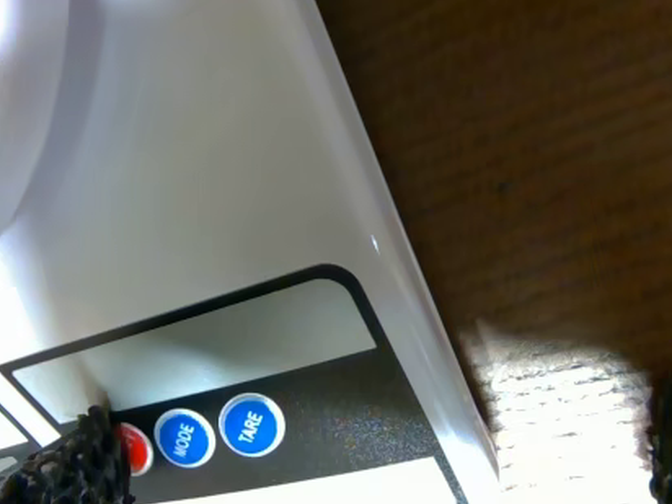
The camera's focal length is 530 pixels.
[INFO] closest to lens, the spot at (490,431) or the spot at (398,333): the spot at (398,333)
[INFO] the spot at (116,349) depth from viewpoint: 9 centimetres
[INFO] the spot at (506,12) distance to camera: 8 centimetres
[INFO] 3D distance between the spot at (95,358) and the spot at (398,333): 5 centimetres
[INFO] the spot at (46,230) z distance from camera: 8 centimetres
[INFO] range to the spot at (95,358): 9 centimetres
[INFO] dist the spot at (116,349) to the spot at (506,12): 8 centimetres
